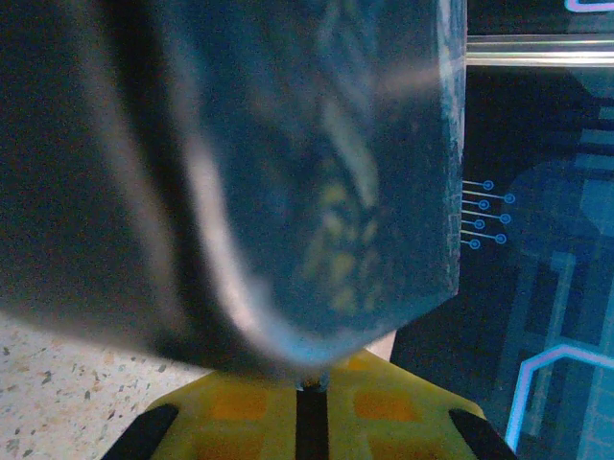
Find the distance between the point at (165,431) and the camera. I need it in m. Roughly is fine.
0.06 metres
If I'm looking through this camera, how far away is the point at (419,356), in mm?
675 millimetres
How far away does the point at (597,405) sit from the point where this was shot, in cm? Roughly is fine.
56 centimetres
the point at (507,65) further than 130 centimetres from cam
no
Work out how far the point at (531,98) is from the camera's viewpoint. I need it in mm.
677 millimetres
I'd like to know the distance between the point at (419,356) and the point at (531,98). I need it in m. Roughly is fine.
0.52 metres
